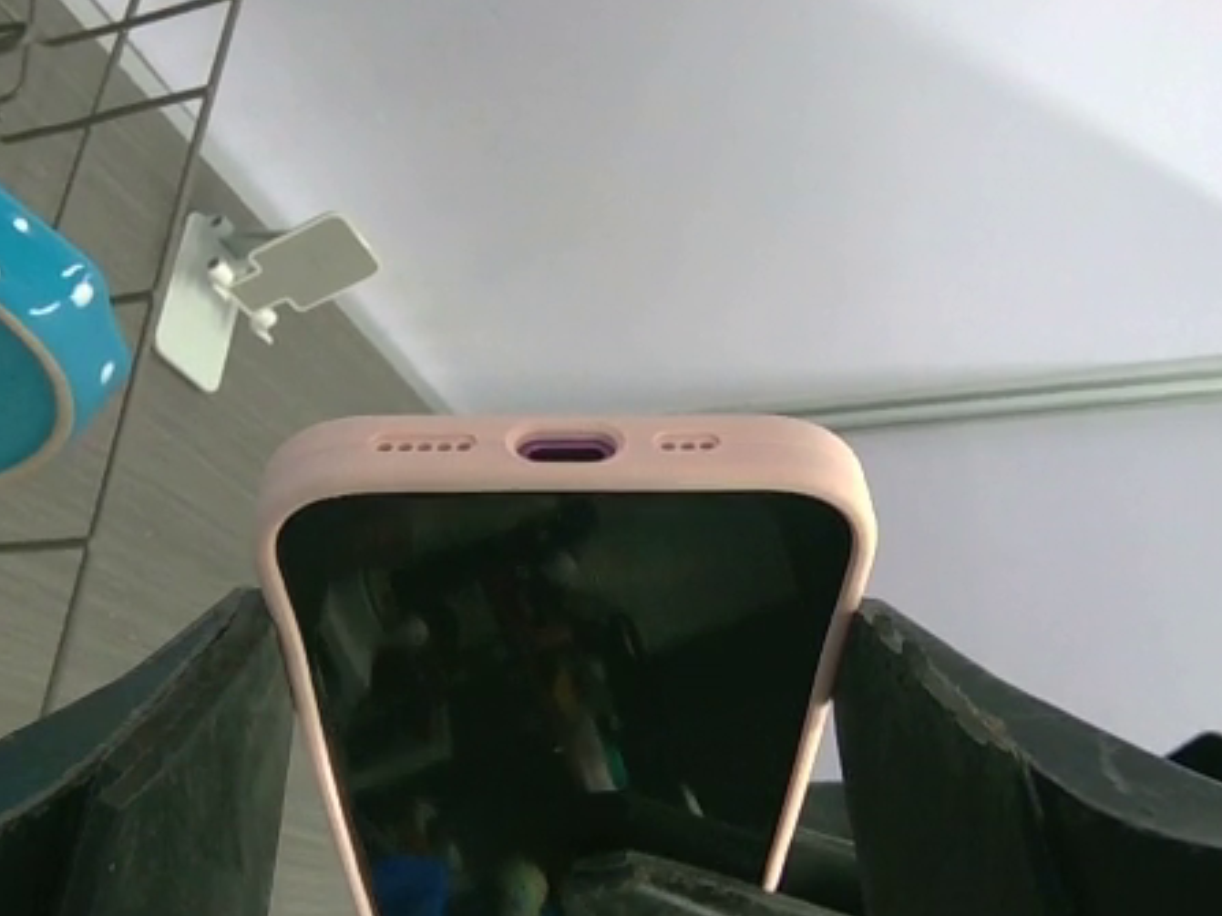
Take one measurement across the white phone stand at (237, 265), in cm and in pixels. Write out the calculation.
Real span ≈ 9.2 cm
Edges: (200, 215), (278, 321)
Apparent span = √((278 - 200)² + (321 - 215)²) = 132 px
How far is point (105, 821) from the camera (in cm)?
8.3
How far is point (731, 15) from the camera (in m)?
0.662
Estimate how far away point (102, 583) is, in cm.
61.6
